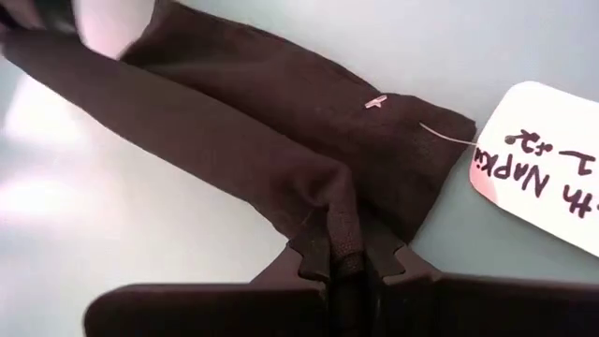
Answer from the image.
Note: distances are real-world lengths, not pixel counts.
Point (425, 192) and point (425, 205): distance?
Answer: around 0.5 centimetres
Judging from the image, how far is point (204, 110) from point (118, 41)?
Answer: around 12.8 centimetres
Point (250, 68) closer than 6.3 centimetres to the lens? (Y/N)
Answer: N
